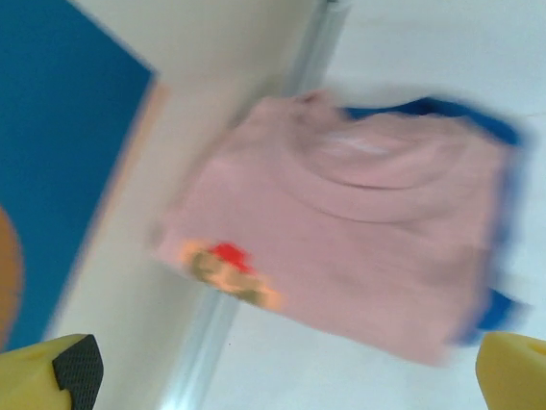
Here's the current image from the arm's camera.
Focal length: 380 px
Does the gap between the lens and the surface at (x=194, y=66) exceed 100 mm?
Yes.
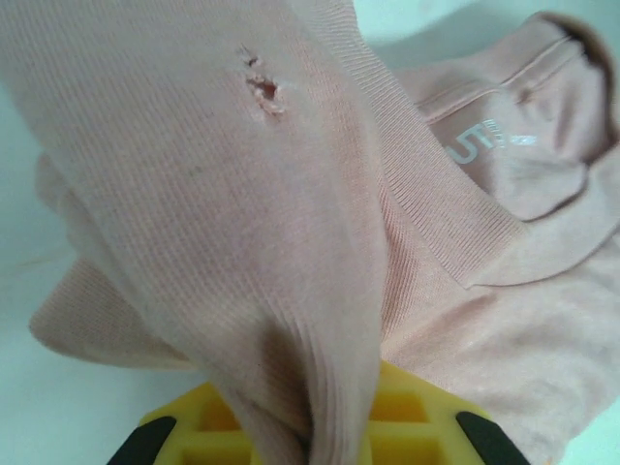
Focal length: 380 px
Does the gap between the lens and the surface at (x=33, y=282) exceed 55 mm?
Yes.
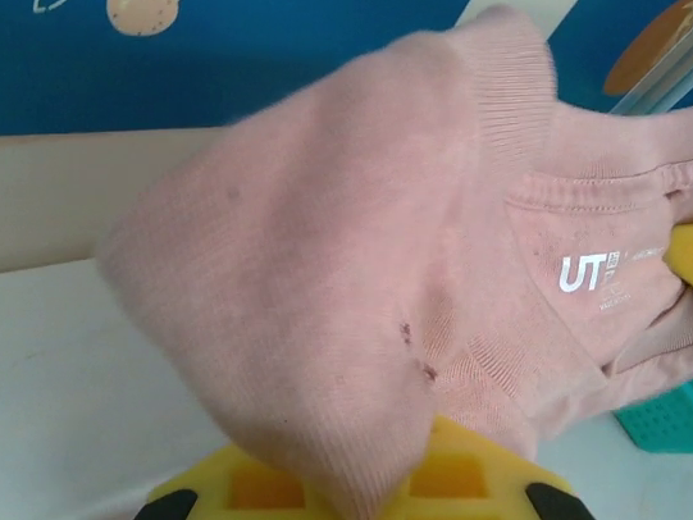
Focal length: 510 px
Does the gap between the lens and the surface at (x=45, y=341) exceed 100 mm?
Yes.
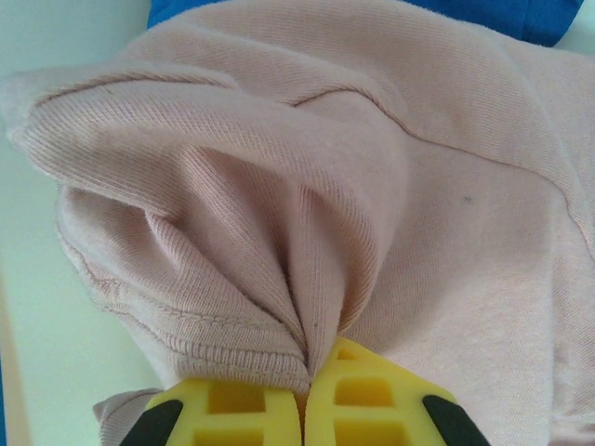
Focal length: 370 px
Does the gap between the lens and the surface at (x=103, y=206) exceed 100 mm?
No.
